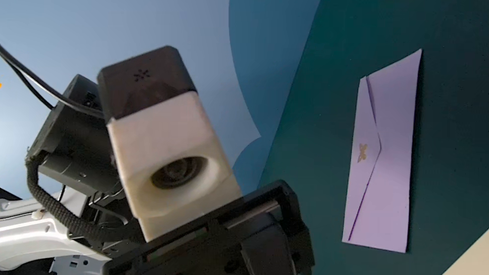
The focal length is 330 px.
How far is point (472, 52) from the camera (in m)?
0.325
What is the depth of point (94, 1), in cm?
67.6
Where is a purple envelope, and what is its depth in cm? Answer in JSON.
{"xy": [381, 155], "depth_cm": 40.7}
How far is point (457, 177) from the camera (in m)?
0.303
